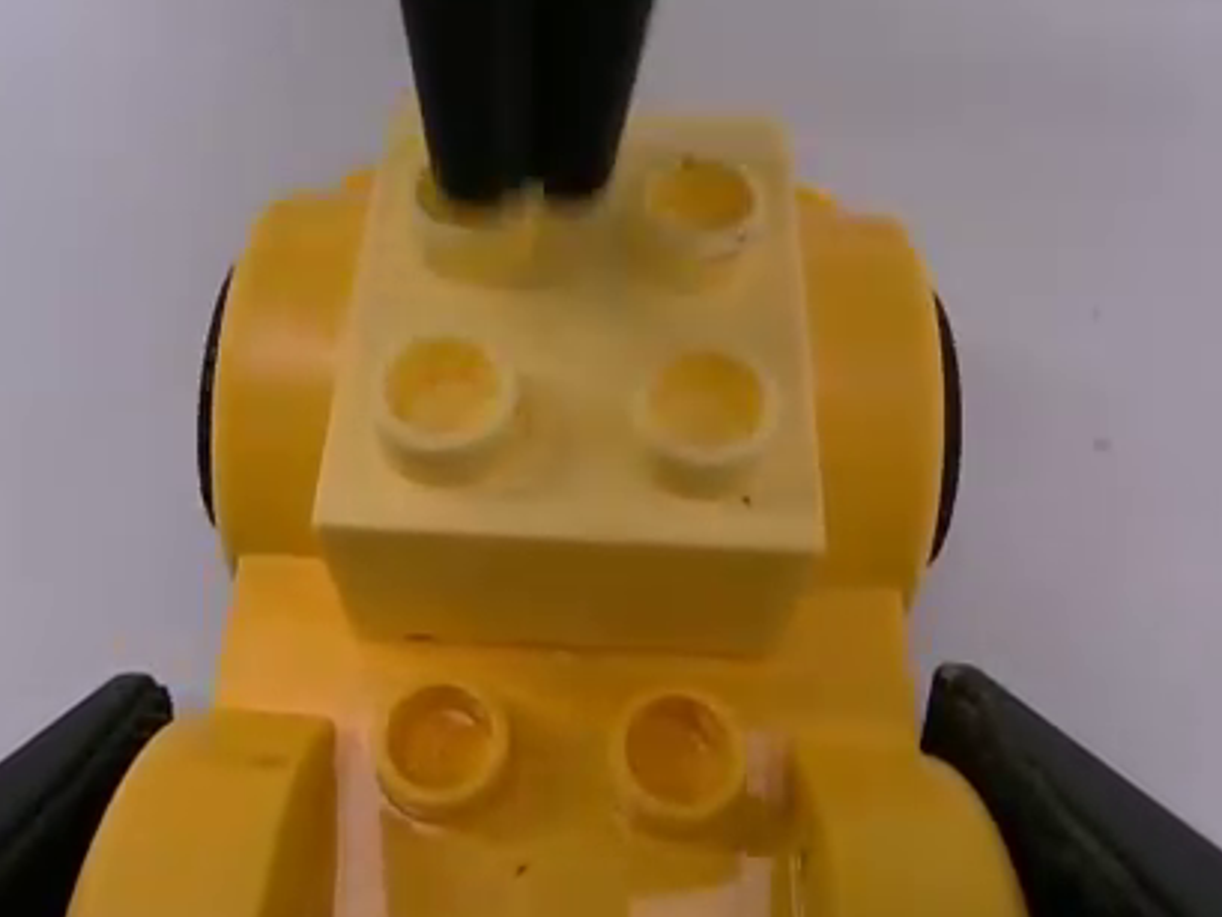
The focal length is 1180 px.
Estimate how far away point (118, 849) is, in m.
0.068
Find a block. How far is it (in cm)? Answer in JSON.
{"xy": [575, 401], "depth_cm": 7.7}
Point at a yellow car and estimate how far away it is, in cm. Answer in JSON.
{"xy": [276, 625], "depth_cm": 8.8}
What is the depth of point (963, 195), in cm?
14.6
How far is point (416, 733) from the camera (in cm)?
8.1
